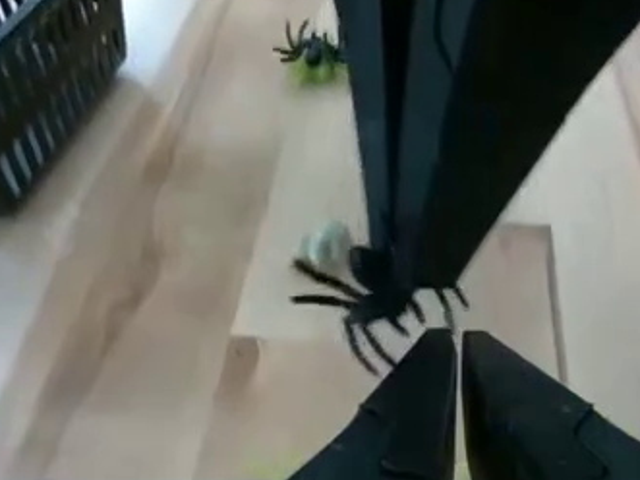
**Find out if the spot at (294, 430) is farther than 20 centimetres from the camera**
No

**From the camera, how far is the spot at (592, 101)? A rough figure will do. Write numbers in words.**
Twenty-one centimetres

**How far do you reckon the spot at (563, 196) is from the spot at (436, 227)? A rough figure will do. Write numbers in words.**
Ten centimetres

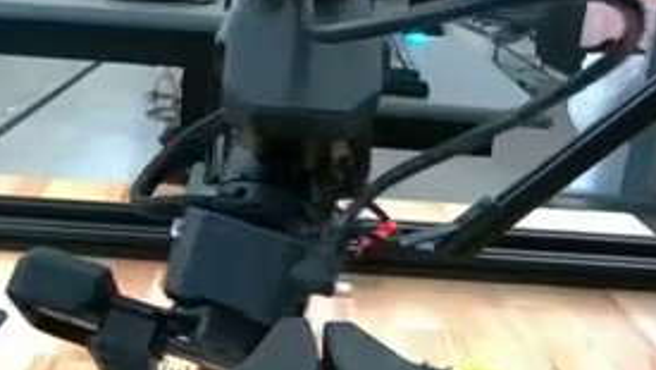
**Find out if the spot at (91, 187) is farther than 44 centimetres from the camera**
Yes

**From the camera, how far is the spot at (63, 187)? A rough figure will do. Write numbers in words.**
Seventy centimetres

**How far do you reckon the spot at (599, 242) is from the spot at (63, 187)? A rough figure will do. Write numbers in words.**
Forty-eight centimetres

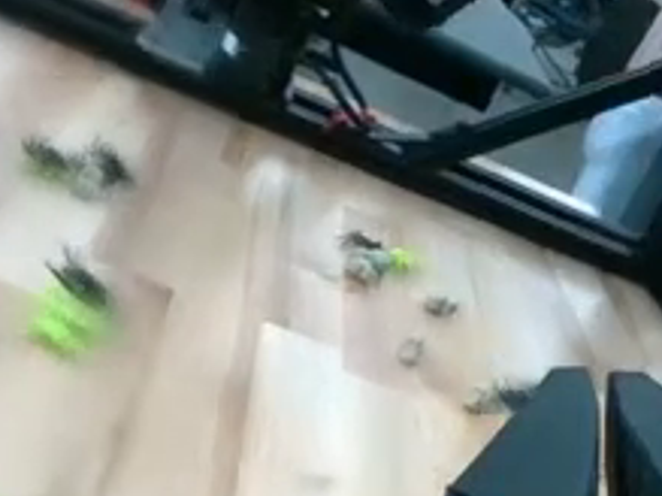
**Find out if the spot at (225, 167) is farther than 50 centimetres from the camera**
Yes

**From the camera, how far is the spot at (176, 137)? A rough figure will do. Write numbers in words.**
Sixty-five centimetres

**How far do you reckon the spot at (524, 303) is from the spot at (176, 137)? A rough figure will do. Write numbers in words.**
Twenty-five centimetres

